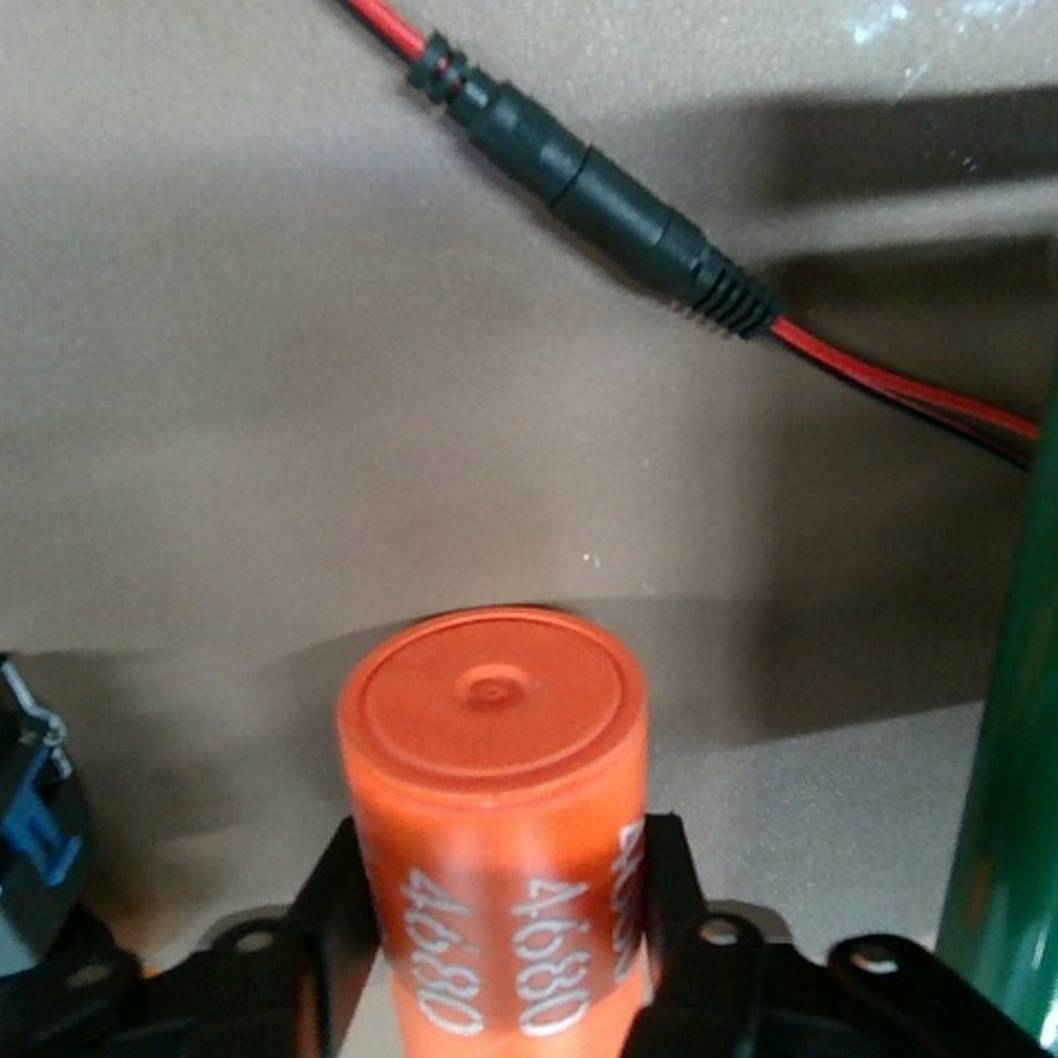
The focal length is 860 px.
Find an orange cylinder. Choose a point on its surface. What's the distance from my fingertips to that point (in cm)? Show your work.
Where the fingertips would meet: at (513, 861), depth ≈ 16.4 cm
Orange cylinder: at (494, 726), depth ≈ 12.3 cm
Ahead = object depth − fingertip depth = 12.3 − 16.4 = -4.1 cm
Right of the fingertips ≈ 0.0 cm
Down from the fingertips ≈ -3.5 cm
Total distance = √(ahead² + right² + down²) = √((-4.1)² + 0.0² + (-3.5)²) = 5.4 cm
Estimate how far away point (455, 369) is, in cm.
12.8
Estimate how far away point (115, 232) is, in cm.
11.2
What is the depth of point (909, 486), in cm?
15.2
